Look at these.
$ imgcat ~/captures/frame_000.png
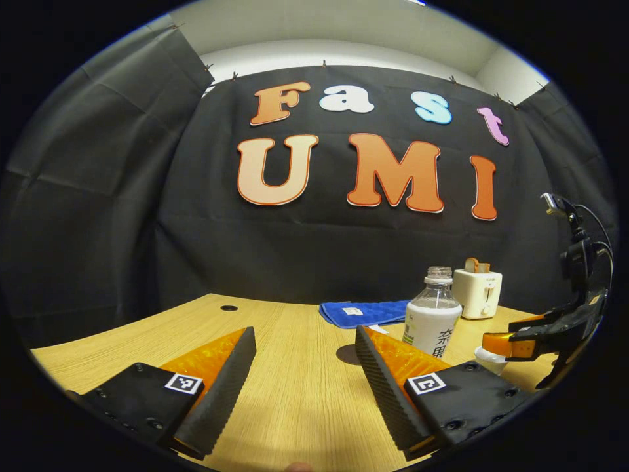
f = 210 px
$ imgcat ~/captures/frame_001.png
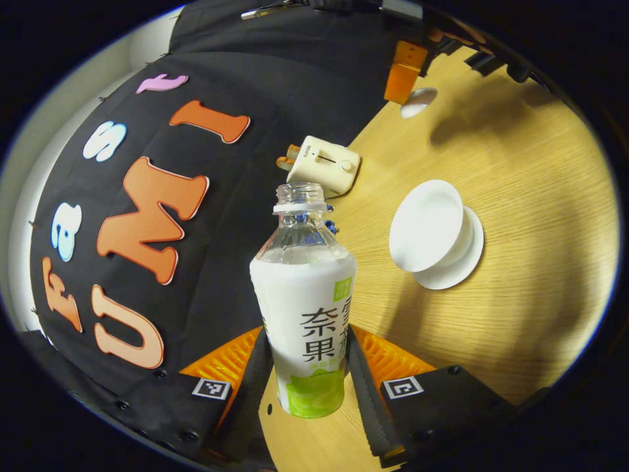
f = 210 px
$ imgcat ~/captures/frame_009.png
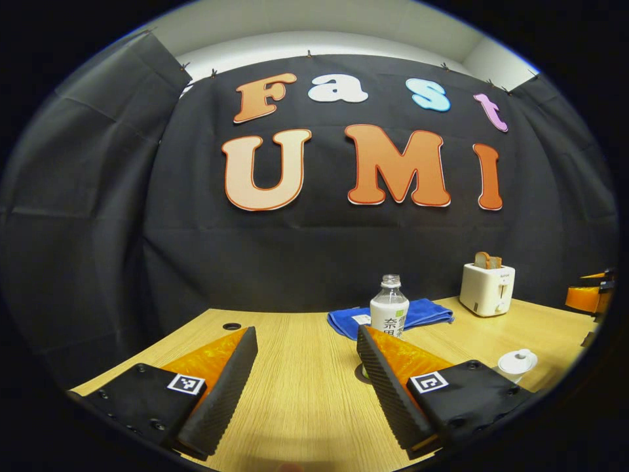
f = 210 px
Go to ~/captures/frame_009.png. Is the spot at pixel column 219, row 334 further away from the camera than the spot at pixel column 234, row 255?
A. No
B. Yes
A.
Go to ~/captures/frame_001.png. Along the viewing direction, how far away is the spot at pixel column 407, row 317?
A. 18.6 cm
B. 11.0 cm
A.
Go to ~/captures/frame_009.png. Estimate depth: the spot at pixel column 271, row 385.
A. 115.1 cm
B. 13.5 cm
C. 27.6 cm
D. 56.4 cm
C.
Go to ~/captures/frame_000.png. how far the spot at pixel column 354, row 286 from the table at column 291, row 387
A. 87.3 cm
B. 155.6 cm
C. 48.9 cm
C.
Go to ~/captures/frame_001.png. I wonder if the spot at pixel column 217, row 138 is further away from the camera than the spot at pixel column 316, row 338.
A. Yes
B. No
A.
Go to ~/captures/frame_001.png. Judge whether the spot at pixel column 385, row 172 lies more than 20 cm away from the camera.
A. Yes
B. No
A.
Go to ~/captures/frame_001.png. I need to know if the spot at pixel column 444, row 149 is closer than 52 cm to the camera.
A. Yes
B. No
A.
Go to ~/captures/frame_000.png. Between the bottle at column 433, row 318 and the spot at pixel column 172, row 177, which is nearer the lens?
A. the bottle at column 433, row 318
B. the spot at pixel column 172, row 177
A.
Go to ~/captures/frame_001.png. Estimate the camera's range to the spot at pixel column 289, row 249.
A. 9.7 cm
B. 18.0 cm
A.
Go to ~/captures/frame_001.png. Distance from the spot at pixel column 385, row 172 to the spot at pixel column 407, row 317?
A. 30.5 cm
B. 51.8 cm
A.
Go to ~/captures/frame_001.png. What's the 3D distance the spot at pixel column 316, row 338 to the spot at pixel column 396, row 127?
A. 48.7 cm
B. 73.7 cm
A.
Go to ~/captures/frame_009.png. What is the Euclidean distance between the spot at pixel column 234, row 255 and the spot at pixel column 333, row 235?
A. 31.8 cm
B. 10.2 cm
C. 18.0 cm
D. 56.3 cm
A.
